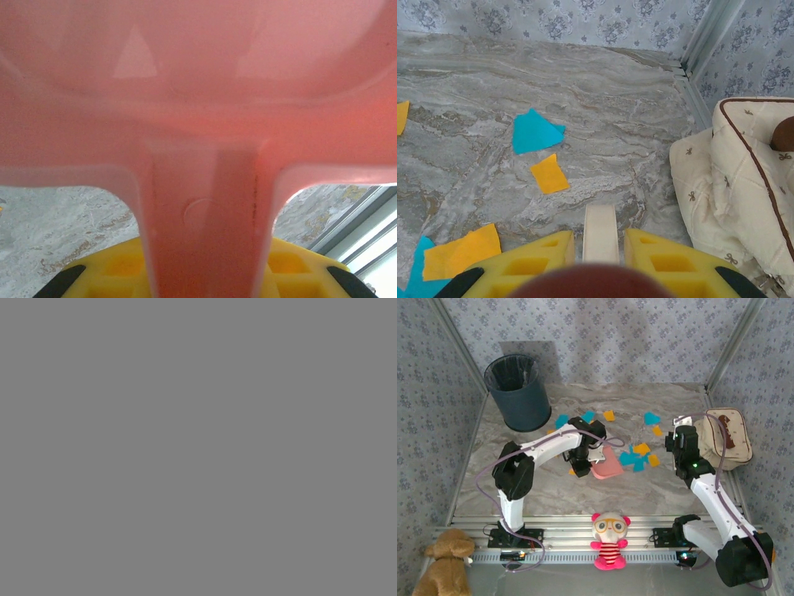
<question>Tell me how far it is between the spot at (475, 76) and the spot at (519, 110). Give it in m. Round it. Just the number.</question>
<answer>0.11</answer>
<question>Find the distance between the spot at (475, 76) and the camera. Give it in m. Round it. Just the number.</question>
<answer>0.41</answer>
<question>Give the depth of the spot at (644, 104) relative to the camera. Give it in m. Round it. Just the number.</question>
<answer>0.44</answer>
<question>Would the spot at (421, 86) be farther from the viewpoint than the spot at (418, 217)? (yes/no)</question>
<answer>Yes</answer>
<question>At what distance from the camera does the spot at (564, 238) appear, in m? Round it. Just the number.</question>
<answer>0.08</answer>
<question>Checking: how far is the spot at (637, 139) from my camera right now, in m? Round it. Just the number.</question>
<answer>0.39</answer>
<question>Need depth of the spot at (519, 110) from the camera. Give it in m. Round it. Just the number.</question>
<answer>0.38</answer>
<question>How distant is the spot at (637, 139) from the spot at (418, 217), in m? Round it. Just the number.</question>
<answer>0.30</answer>
